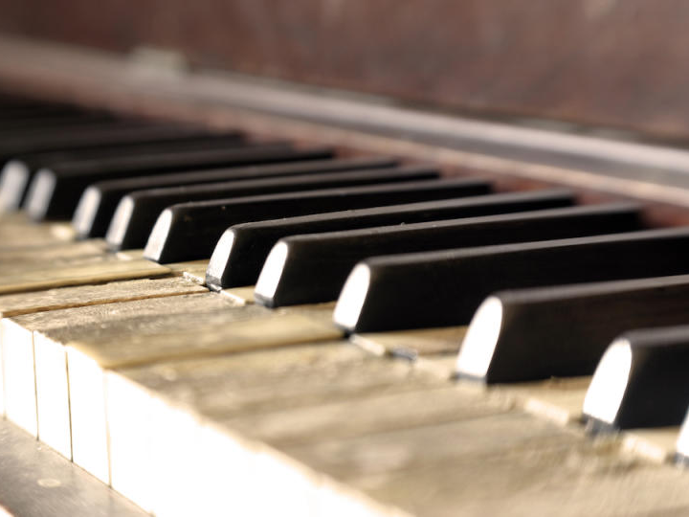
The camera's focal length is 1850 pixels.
Between point (x=401, y=423) and the black piano key at (x=346, y=249), which is further from where the shot was taken? -> the black piano key at (x=346, y=249)
Looking at this photo, what's the depth of point (x=654, y=164)? Roughly is fine. Spell it out. -> three hundred eighty-five millimetres
How do point (x=573, y=143) and point (x=343, y=255) compare, which is closer to the camera? -> point (x=343, y=255)
Point (x=573, y=143) from the black piano key at (x=346, y=249), distance? Roughly is fine. Spell it out. -> eighty-five millimetres
Measure point (x=343, y=255) to point (x=654, y=164), straight line. Roughly is fine. Spell it out. -> eighty-one millimetres
